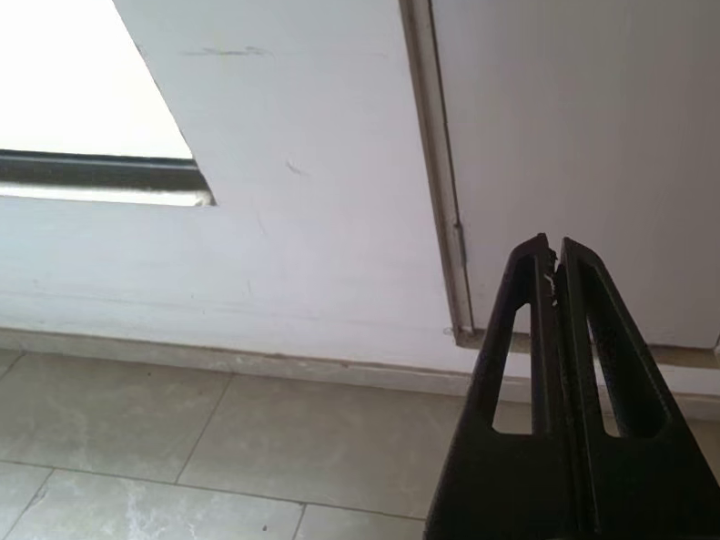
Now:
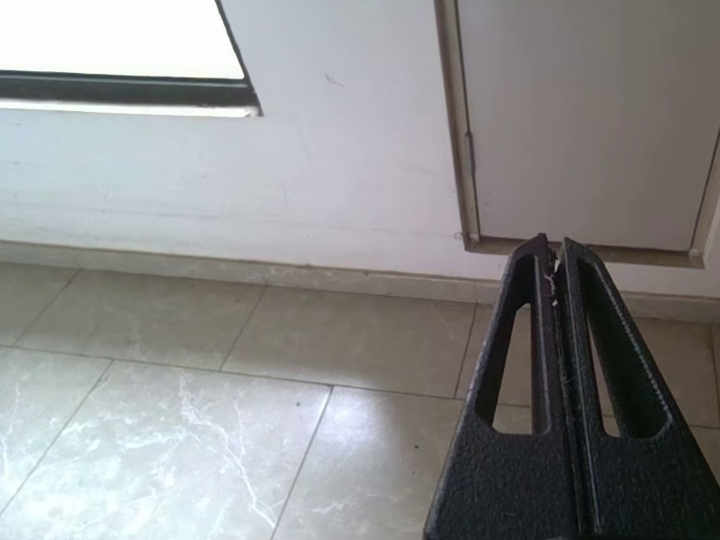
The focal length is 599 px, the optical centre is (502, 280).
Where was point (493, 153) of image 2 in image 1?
[488, 245]
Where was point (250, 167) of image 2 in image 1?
[206, 255]
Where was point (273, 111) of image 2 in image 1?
[226, 200]
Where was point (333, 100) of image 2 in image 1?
[297, 190]
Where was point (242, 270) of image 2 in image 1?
[205, 358]
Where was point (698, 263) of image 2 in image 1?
out of view
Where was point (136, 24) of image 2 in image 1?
[64, 98]
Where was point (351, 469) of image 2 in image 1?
out of view
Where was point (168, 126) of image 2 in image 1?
[108, 212]
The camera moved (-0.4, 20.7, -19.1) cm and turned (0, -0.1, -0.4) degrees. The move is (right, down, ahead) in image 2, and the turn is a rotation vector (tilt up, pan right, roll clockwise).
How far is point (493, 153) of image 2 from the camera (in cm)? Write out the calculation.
Same point in image 1: (488, 245)
Lens distortion: small
Without the rotation = (488, 245) rotated by (0, 0.1, 0.4) degrees = (489, 245)
Shift in y = 245 - 153 = 92 px
Pixels from centre = 245 - 280 = -35 px
Depth = (focal length · move down - pixels from centre · move ahead) / shift = (599 · 20.7 - (-35) · (-19.1)) / 92 = (12399.3 - 668.5) / 92 = 11730.8 / 92 = 127.5 cm
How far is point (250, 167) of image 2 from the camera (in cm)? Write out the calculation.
Same point in image 1: (206, 255)
Lens distortion: small
Without the rotation = (206, 255) rotated by (0, 0.1, 0.4) degrees = (207, 253)
Shift in y = 253 - 167 = 86 px
Pixels from centre = 253 - 280 = -27 px
Depth = (focal length · move down - pixels from centre · move ahead) / shift = (599 · 20.7 - (-27) · (-19.1)) / 86 = (12399.3 - 515.7) / 86 = 11883.6 / 86 = 138.2 cm
